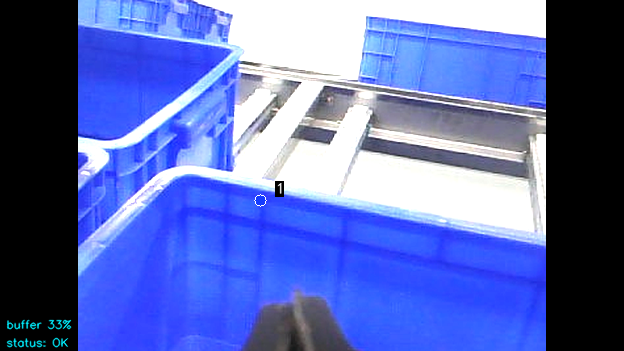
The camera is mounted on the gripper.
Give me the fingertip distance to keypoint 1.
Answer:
approx. 14.5in
